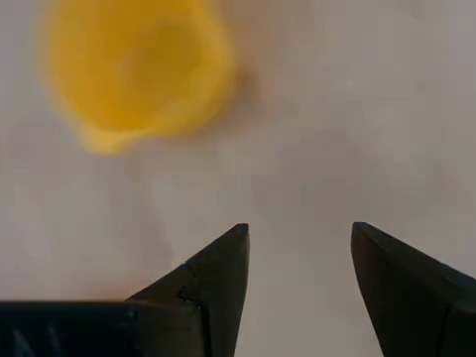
1. In which lateral direction, left or right, does the yellow cup at (138, 68) sit relative to the gripper?
left
2. gripper pushed 5.5 cm where it points... still short of the yellow cup at (138, 68)? Write 1 for yes and 0 for no.
1
